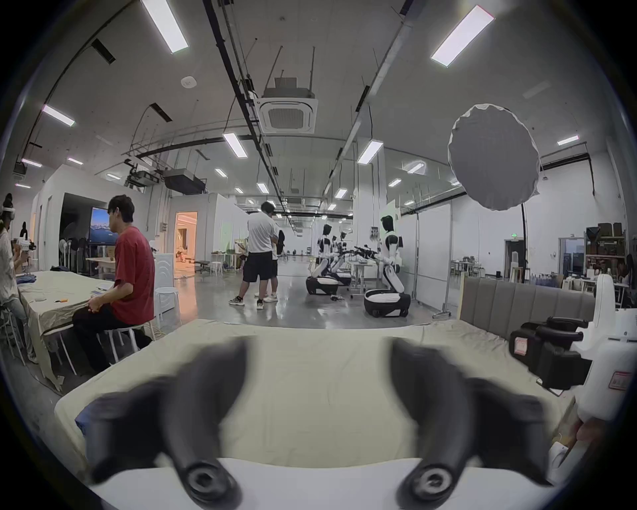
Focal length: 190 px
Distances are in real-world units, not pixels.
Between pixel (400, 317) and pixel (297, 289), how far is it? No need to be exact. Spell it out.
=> Two hundred seventy-five centimetres
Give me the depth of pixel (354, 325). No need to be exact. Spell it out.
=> Two hundred thirty-nine centimetres
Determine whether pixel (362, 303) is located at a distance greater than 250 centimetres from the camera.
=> Yes
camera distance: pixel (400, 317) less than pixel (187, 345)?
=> No
